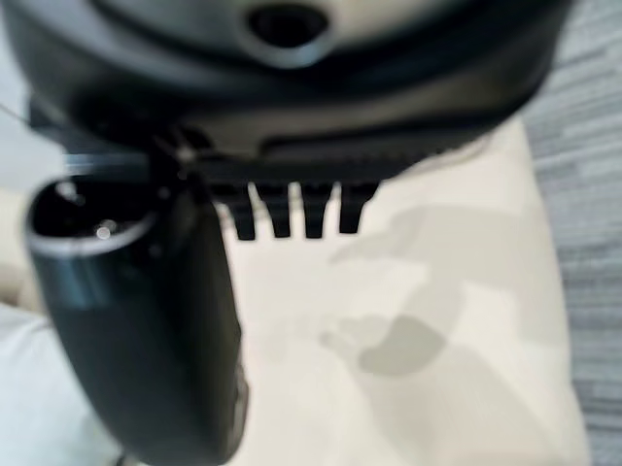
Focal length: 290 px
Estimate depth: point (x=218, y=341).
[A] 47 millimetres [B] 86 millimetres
B
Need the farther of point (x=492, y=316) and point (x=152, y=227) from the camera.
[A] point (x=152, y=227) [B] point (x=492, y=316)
B
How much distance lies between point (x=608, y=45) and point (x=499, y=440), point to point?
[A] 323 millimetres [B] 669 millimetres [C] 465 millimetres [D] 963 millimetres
D
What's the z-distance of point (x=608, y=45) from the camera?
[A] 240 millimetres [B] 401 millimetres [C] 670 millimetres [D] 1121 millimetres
C
